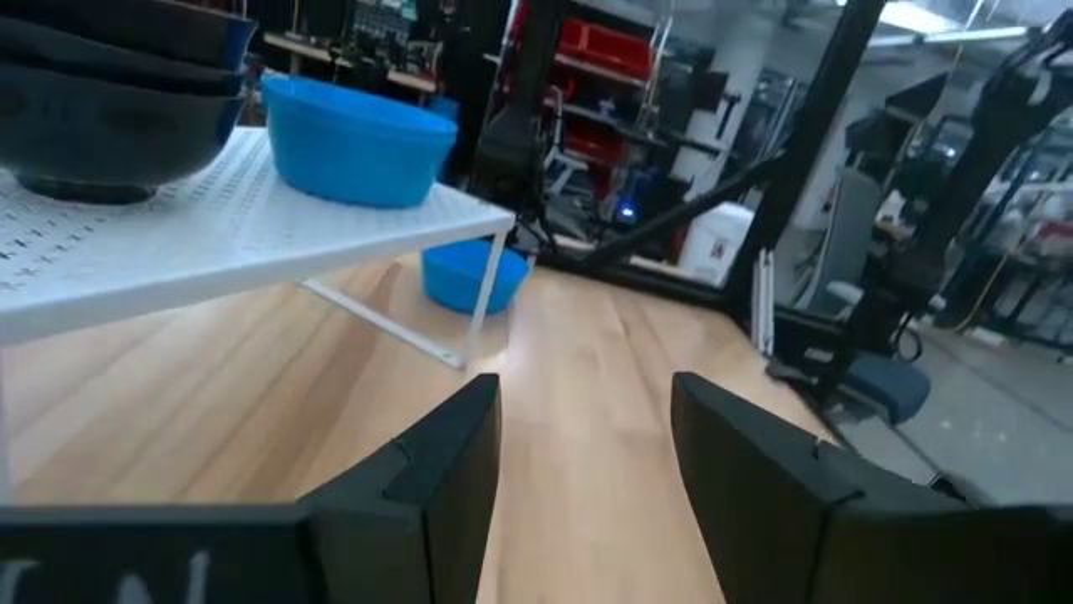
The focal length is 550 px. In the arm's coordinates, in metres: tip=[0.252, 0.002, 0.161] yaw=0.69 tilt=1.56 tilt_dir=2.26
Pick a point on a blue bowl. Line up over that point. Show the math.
Blue bowl: at (357, 138)
Where the gripper would land: below the picture
Offset right in the picture ≈ -0.122 m
Offset up in the picture ≈ 0.228 m
Picture right, in the arm's axes = (cos(yaw), sin(yaw)) = (cos(0.69), sin(0.69)) = (0.771, 0.637)
Picture up, in the arm's axes = (-sin(yaw), cos(yaw)) = (-0.637, 0.771)
Move = offset right · picture right + offset up · picture up = -0.122 · (0.771, 0.637) + 0.228 · (-0.637, 0.771) = (-0.239, 0.098) m
New position = tip + move = (0.252, 0.002) + (-0.239, 0.098) = (0.013, 0.100) m
Distance to move = √((-0.239)² + 0.098²) = 0.258 m
Lined up before the move (within 0.02 m)? 0.258 ≥ 0.02, so no
